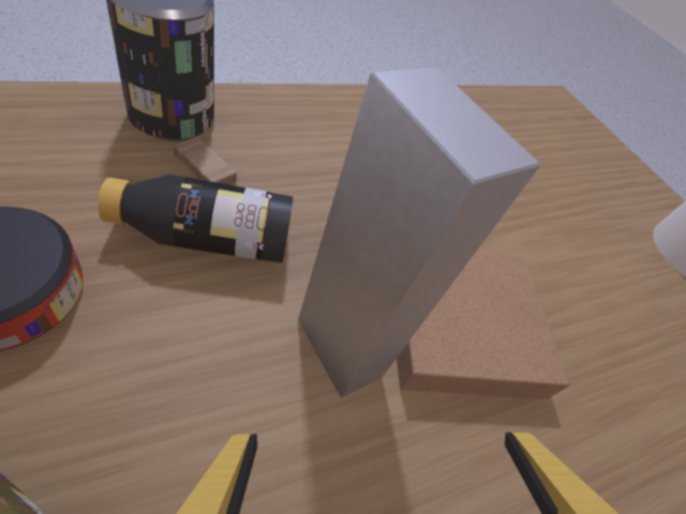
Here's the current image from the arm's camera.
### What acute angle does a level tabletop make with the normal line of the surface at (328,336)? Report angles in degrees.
0

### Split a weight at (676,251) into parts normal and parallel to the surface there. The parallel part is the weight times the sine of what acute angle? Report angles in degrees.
90

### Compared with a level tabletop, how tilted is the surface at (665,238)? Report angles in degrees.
90

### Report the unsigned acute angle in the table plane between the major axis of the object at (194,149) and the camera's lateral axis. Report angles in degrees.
44

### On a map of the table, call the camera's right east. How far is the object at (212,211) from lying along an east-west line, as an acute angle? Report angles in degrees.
1

